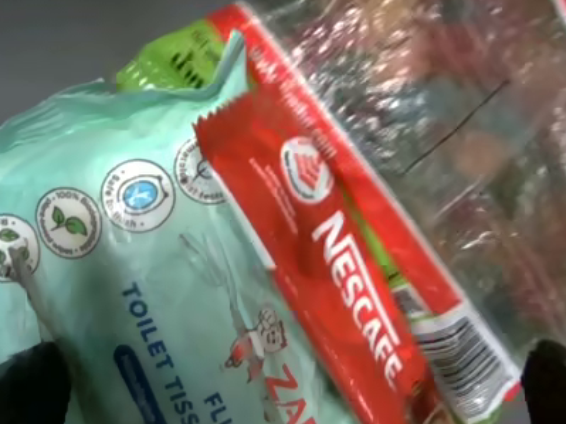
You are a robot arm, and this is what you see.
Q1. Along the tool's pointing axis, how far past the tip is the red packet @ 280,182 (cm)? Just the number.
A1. 1.8

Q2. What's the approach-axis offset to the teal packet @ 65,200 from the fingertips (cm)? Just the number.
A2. 1.0

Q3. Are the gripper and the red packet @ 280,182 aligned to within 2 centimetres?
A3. no

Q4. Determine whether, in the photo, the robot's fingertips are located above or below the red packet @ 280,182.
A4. below

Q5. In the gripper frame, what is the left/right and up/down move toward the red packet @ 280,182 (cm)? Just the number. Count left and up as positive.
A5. [+0.3, +3.4]

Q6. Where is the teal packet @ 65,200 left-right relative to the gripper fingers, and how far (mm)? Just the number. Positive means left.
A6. +45

